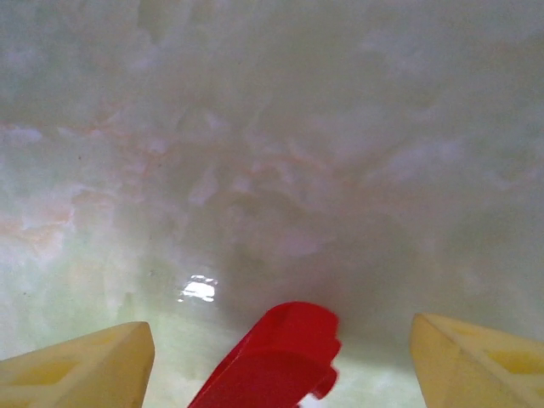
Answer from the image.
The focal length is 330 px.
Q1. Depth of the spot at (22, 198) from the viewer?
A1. about 139 millimeters

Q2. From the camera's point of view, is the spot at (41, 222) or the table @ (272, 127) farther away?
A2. the spot at (41, 222)

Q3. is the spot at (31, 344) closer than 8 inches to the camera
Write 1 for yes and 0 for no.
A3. 1

